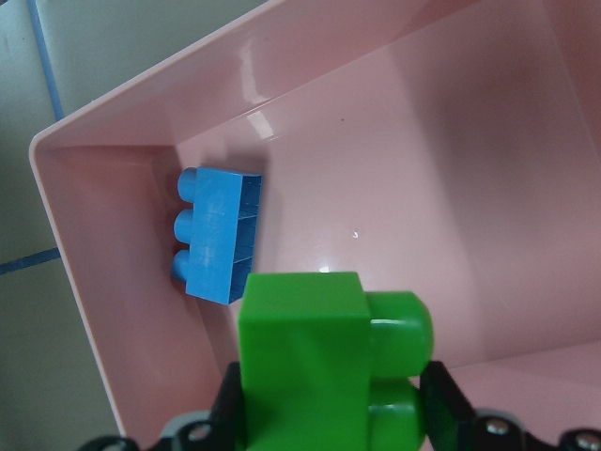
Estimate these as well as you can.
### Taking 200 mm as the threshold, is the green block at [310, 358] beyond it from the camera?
Nope.

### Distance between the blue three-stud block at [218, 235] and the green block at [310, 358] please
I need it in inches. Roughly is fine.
8 in or so.

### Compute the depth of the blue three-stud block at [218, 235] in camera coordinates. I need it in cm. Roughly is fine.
Depth: 31 cm.

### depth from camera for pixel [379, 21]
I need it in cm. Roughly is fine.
Its depth is about 25 cm.

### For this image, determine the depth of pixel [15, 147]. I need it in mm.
About 421 mm from the camera.

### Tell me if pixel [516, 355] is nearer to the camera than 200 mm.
Nope.

